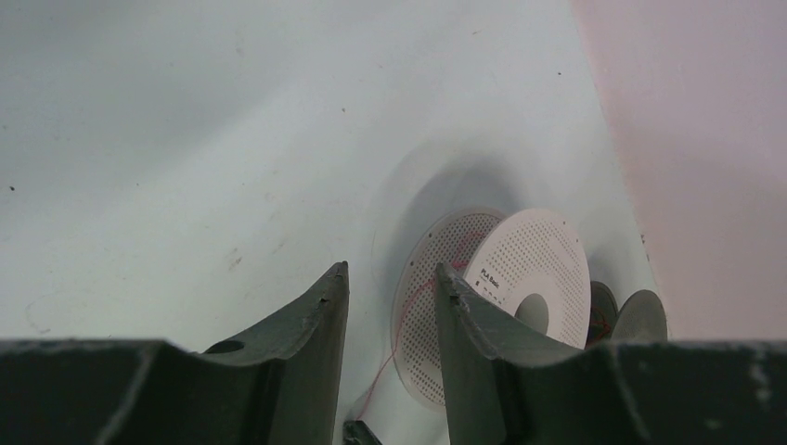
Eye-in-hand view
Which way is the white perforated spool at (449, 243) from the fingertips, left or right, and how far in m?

0.050 meters right, approximately.

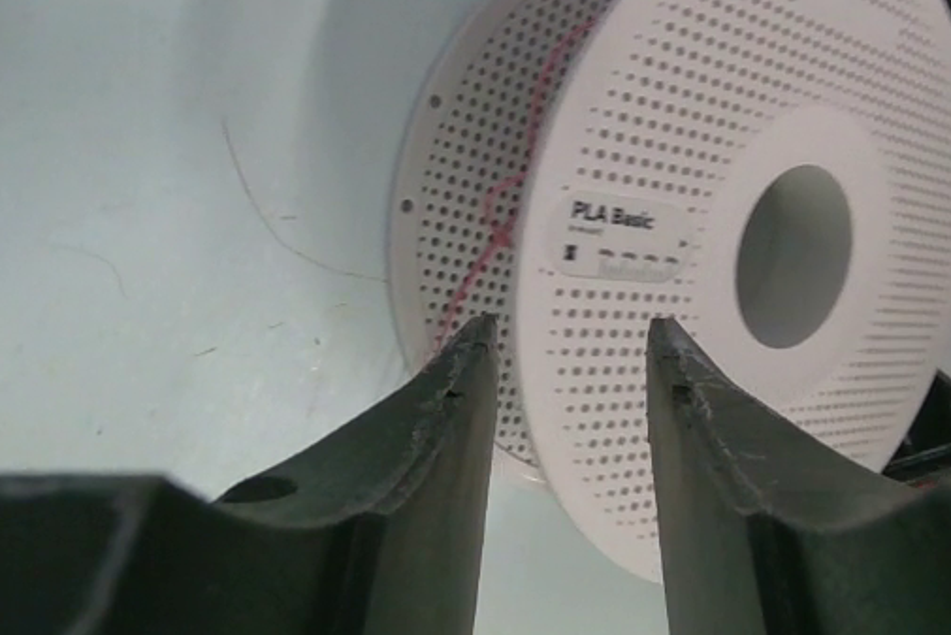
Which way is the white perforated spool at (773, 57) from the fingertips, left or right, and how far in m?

0.052 meters right, approximately.

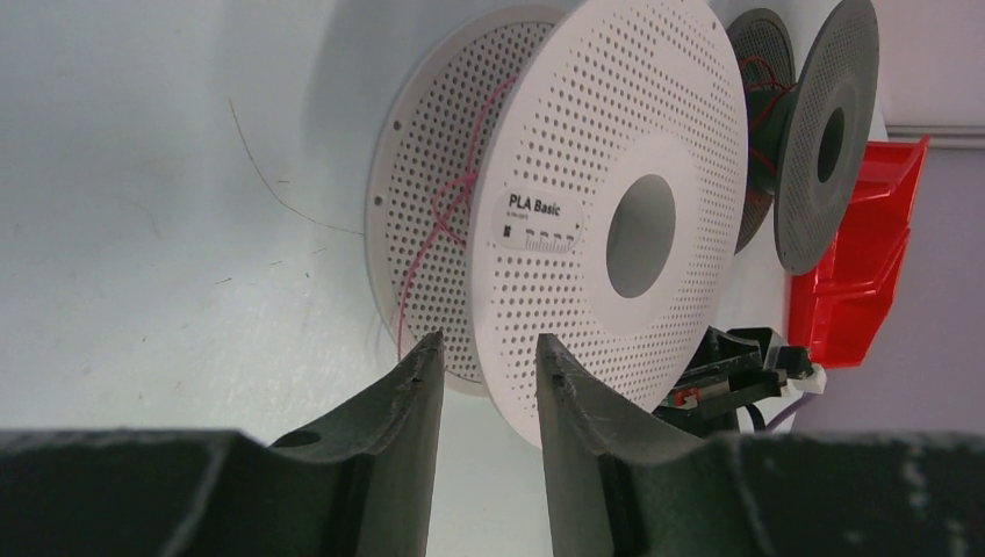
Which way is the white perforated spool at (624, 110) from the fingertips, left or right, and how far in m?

0.048 meters right, approximately.

